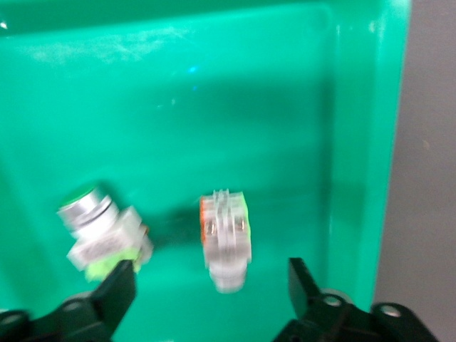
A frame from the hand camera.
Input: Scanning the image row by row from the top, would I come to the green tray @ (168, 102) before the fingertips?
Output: Yes.
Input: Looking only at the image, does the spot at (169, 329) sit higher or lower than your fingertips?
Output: Lower.
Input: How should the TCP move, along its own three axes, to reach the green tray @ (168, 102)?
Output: Left 2.8 cm; up 10.5 cm; forward 1.6 cm.
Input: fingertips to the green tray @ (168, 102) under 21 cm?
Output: Yes.
